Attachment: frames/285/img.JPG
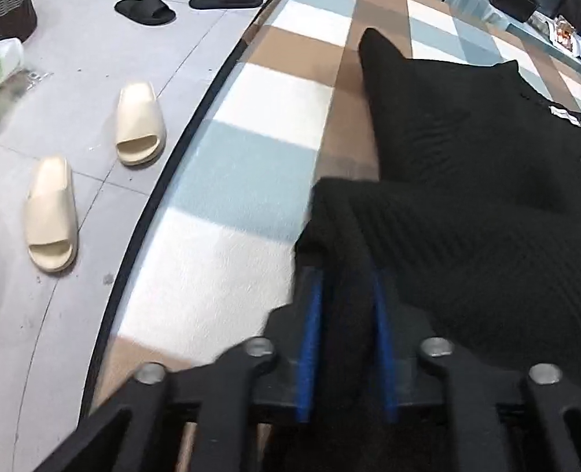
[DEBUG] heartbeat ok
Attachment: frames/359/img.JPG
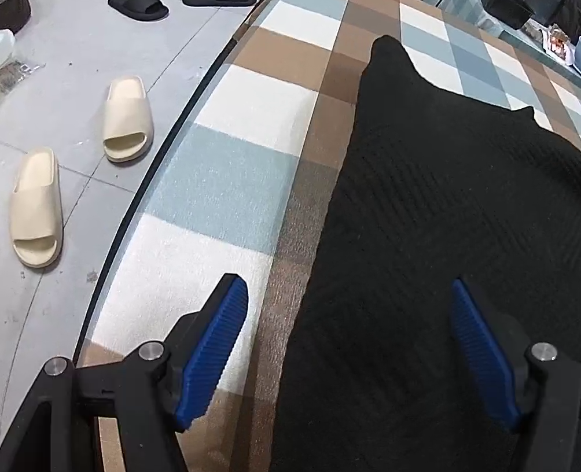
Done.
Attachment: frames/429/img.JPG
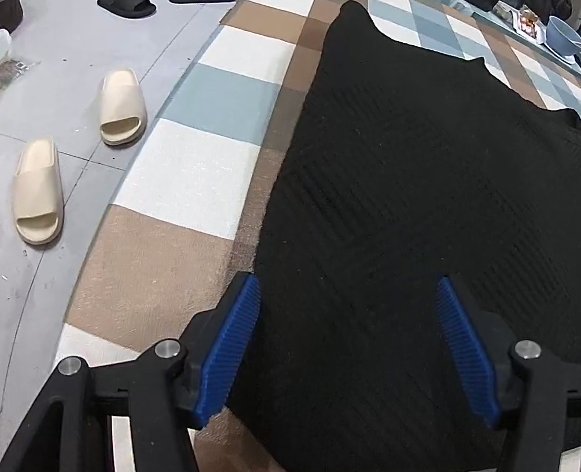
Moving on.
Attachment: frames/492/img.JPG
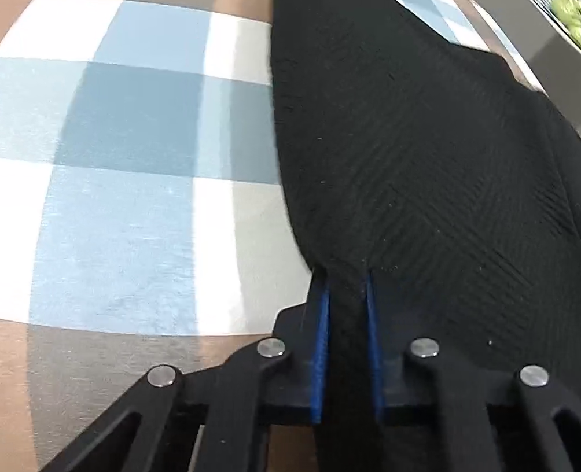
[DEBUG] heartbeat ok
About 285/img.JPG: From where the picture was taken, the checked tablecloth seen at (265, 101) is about 21.4 cm away.
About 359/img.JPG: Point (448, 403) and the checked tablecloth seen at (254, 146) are 16.2 cm apart.
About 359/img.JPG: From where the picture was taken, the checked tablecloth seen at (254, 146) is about 19.5 cm away.
